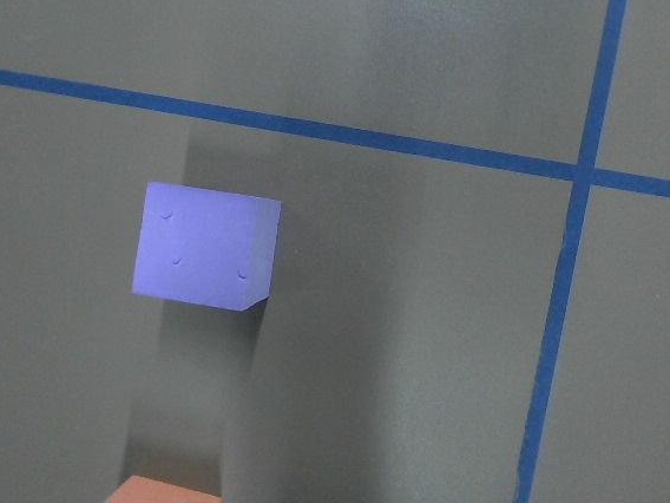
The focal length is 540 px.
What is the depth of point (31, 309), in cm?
36.3
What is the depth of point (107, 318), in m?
0.357
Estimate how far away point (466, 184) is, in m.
0.330
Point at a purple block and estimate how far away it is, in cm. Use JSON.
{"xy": [207, 243], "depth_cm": 28.6}
